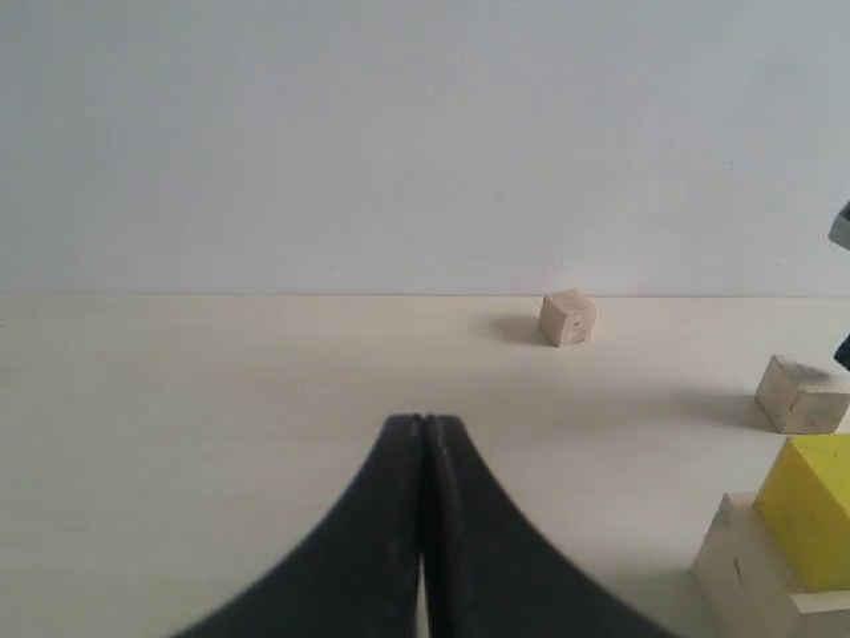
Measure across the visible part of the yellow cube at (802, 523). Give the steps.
True size ≈ 7.9 cm
Edges: (802, 435), (802, 582)
Size in the image = 582 − 435 = 147 px
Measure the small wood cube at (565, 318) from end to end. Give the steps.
True size ≈ 5.5 cm
Edges: (539, 318), (594, 318)
Size in the image = 594 − 539 = 55 px
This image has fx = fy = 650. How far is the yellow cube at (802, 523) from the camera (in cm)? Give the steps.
Depth = focal length × true size ÷ size in the image = 650 × 7.9 ÷ 147 = 34.9 cm
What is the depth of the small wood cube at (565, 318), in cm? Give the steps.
Depth = focal length × true size ÷ size in the image = 650 × 5.5 ÷ 55 = 65.0 cm
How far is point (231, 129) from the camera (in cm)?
61.4
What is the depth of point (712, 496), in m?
0.512
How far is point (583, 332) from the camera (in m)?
0.669
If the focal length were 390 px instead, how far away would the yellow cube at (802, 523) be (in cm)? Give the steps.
Depth = focal length × true size ÷ size in the image = 390 × 7.9 ÷ 147 = 21.0 cm
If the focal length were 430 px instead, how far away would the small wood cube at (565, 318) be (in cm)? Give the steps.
Depth = focal length × true size ÷ size in the image = 430 × 5.5 ÷ 55 = 43.0 cm
